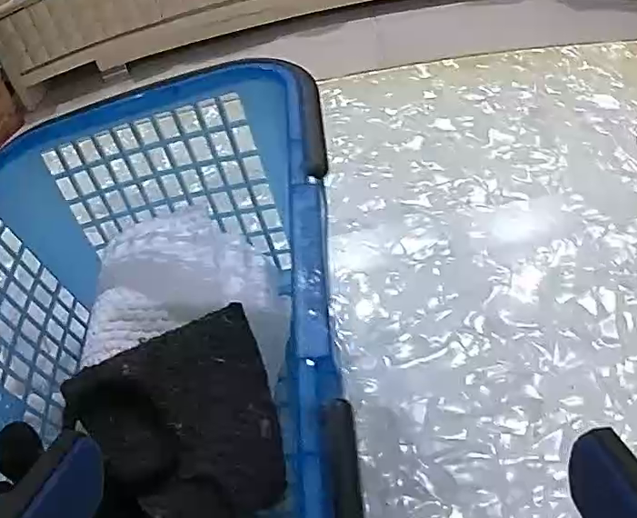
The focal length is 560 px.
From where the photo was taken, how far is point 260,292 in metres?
0.277

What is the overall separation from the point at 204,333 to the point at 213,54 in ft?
4.712

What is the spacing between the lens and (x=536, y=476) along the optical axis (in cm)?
22.3

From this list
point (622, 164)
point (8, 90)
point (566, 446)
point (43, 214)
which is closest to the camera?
point (566, 446)

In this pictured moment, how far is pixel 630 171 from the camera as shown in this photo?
32.9 cm

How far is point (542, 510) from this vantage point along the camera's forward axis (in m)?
0.212

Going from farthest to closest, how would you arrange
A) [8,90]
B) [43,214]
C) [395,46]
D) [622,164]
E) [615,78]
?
1. [8,90]
2. [395,46]
3. [615,78]
4. [622,164]
5. [43,214]

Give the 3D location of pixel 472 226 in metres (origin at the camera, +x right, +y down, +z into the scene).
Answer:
(0.093, -0.020, 0.328)

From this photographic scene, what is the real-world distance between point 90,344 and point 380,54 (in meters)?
1.246

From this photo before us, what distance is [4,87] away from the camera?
1.487m

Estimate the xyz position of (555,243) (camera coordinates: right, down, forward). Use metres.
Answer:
(0.138, -0.010, 0.305)

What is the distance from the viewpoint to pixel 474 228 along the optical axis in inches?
12.85

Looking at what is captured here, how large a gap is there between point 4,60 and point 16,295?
164.3cm

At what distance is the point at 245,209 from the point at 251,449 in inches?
4.88

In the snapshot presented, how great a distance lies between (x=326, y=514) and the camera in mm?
109

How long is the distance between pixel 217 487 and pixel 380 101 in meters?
0.331

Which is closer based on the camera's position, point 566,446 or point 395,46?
point 566,446

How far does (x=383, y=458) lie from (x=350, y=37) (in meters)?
1.354

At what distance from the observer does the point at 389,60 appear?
1300 mm

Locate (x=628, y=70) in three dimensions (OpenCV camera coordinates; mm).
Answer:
(262, -163, 403)

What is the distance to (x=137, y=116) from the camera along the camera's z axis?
0.813ft

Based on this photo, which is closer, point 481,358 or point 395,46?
point 481,358

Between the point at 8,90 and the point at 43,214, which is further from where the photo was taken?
the point at 8,90
